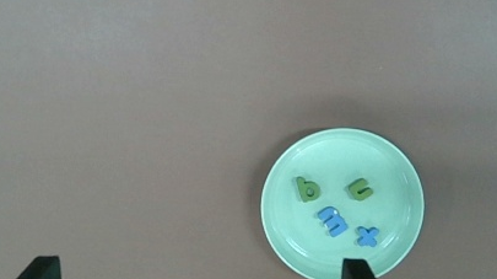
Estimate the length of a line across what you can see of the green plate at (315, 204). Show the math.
Real span: about 19.8 cm
Edge pixels: (263, 221), (420, 188)
Span in pixels = sqrt((420 - 263)^2 + (221 - 188)^2) = 160 px
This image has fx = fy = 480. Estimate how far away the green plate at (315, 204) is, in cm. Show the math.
Depth = focal length * real span / span in pixels = 480 * 19.8 / 160 = 59.4 cm
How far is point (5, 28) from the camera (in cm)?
60.9
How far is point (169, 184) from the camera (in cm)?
62.1
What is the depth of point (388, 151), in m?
0.59
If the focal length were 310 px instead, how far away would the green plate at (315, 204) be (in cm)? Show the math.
Depth = focal length * real span / span in pixels = 310 * 19.8 / 160 = 38.4 cm
